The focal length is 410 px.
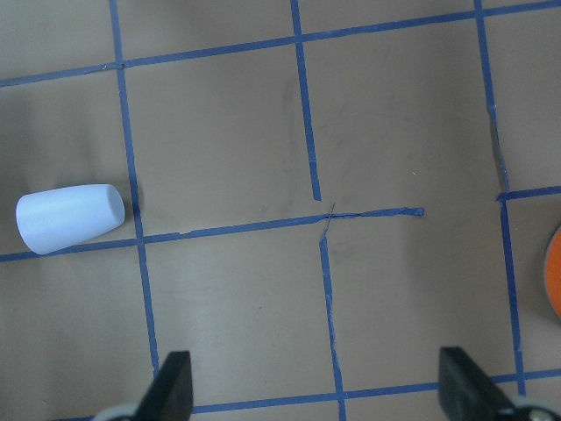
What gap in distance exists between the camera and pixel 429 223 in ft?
1.76

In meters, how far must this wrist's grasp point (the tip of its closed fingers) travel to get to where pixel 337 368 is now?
0.41

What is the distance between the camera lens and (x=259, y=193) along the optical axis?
1.790 ft

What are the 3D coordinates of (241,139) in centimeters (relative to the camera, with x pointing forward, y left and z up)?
(54.7, 5.4, 9.9)

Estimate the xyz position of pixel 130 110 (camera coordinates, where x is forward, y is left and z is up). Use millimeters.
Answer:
(554, 207, 139)

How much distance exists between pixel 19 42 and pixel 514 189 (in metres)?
0.70

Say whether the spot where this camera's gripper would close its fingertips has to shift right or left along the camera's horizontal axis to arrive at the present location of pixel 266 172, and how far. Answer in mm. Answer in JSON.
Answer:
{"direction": "left", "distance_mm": 33}

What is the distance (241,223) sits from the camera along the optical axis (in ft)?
1.79

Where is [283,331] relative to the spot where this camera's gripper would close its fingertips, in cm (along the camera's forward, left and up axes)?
(38.3, 1.0, -10.1)

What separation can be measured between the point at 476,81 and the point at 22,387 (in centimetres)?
74.2

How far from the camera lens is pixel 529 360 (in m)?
0.53

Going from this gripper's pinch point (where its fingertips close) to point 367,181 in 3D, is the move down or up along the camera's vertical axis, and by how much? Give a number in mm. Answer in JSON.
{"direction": "up", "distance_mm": 99}

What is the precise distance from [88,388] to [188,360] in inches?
19.96

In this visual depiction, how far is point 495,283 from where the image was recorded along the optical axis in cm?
53.1

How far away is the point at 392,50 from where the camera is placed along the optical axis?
0.54 metres

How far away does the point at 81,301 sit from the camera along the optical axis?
55.6 cm

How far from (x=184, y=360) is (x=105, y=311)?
472 millimetres

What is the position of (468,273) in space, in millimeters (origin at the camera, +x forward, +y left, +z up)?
(533, -245, -80)

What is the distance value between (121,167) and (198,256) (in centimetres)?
16.2

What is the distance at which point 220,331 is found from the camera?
21.54 inches

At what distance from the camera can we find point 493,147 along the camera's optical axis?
532mm

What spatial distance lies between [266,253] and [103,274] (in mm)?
225
